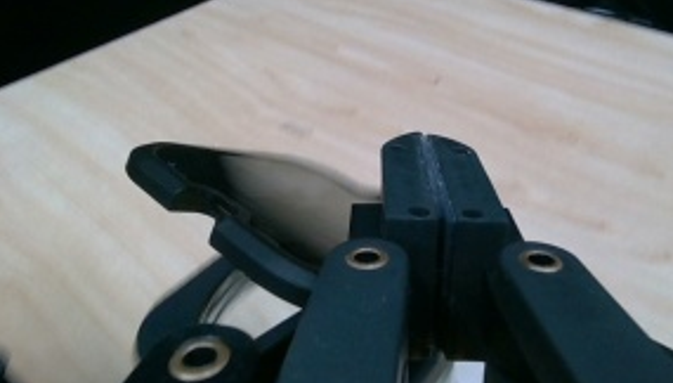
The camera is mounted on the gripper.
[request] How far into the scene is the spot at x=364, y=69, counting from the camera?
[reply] Approximately 392mm
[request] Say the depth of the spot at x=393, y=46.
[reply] Approximately 413mm
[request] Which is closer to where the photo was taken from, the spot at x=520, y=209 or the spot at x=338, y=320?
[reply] The spot at x=338, y=320
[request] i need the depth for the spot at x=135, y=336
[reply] Approximately 246mm
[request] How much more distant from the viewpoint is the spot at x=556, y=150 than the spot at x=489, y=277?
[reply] Approximately 230mm
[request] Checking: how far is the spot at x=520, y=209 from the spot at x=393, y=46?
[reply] Approximately 198mm
